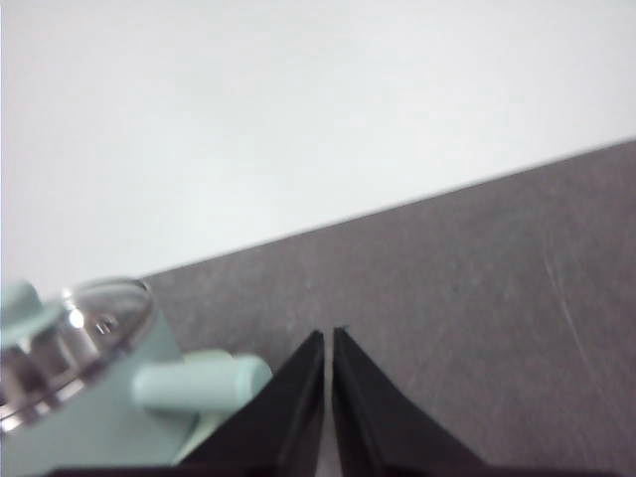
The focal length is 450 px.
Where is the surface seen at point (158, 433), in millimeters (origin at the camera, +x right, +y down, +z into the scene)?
(-107, 126, 289)

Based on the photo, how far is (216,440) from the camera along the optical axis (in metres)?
0.072

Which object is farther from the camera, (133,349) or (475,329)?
(475,329)

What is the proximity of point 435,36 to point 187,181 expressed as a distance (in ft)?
1.474

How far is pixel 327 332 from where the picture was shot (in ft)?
1.561

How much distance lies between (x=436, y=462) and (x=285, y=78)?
677mm

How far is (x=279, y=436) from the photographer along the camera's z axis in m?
0.073

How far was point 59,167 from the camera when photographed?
29.65 inches

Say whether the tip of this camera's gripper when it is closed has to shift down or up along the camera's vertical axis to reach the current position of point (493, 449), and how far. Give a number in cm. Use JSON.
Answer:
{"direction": "down", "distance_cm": 11.0}

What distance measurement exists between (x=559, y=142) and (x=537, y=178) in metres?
0.080

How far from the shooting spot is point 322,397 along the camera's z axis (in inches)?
4.42

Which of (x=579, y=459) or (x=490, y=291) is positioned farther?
(x=490, y=291)

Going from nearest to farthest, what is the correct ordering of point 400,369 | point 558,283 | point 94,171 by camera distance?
1. point 400,369
2. point 558,283
3. point 94,171

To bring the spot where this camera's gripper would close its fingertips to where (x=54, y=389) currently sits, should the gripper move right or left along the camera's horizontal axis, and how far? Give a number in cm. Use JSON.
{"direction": "left", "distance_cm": 14.8}

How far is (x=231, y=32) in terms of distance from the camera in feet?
2.165

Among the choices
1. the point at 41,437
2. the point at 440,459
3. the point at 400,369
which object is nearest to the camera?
the point at 440,459

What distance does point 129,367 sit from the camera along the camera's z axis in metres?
0.274

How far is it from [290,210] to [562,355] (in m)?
0.501

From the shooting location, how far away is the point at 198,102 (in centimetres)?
70.1

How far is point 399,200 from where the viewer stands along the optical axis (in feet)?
2.459

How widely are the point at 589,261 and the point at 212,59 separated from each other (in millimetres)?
569

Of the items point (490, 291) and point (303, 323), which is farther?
point (303, 323)

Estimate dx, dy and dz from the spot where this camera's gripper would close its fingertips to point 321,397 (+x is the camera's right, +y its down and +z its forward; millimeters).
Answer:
(-2, 11, -11)

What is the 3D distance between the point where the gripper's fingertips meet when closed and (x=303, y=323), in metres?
0.391

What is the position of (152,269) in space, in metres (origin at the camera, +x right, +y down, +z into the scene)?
(-0.317, 0.060, 0.822)

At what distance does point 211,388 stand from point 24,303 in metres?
0.140

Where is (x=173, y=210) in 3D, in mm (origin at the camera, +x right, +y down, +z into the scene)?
(-263, -46, 774)
